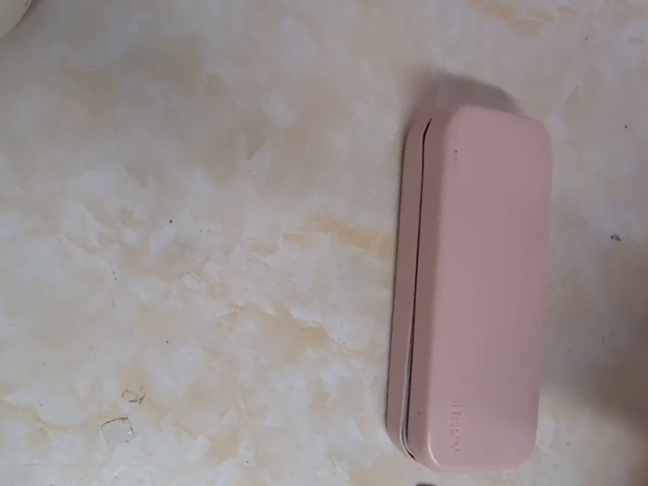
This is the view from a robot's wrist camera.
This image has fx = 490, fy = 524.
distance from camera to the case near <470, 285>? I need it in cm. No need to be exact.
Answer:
24 centimetres
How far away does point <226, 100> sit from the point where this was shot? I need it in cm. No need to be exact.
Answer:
22 centimetres
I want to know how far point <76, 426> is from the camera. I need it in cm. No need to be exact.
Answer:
19 centimetres
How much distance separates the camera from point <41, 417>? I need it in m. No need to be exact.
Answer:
0.18 metres
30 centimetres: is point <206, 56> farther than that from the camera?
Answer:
No
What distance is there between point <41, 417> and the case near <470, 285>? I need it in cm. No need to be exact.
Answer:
19 centimetres
